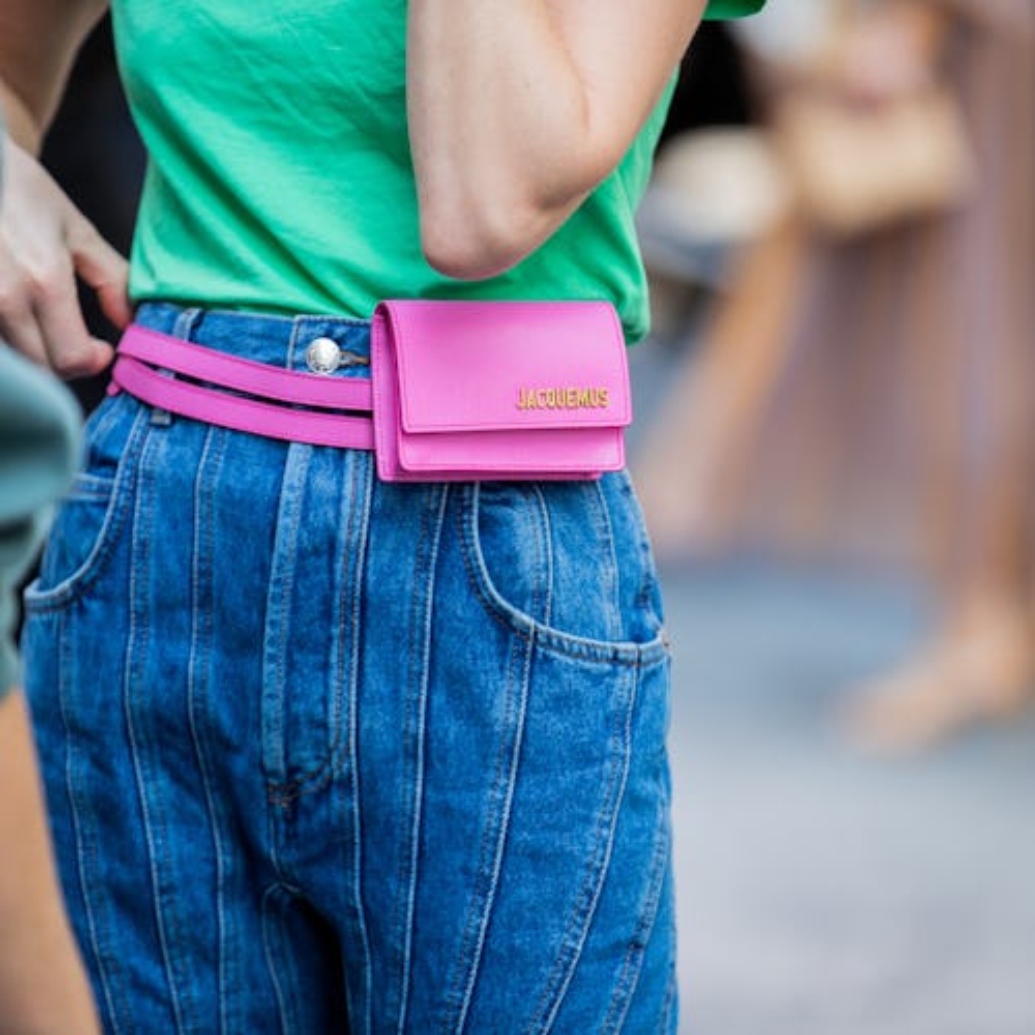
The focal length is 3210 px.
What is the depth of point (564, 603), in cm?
169.8
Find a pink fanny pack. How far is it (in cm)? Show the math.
Position in the image: (425, 392)
Opposite edges: (110, 388), (628, 396)
Size in pixels = √((628 - 110)² + (396 - 388)²) = 518 px
Real size ≈ 27.6 cm
Distance from the camera = focal length · real size / size in pixels = 3210 · 27.6 / 518 = 171.0 cm
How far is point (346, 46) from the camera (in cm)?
168.9
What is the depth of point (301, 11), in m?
1.688
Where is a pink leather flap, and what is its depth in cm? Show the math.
Position in the image: (528, 375)
Opposite edges: (396, 359), (626, 371)
Size in pixels = √((626 - 396)² + (371 - 359)²) = 230 px
Real size ≈ 12.3 cm
Distance from the camera = focal length · real size / size in pixels = 3210 · 12.3 / 230 = 171.7 cm
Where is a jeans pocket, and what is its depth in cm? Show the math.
Position in the image: (92, 508)
Opposite edges: (50, 609), (133, 400)
Size in pixels = √((133 - 50)² + (609 - 400)²) = 225 px
Real size ≈ 12.3 cm
Distance from the camera = focal length · real size / size in pixels = 3210 · 12.3 / 225 = 175.5 cm
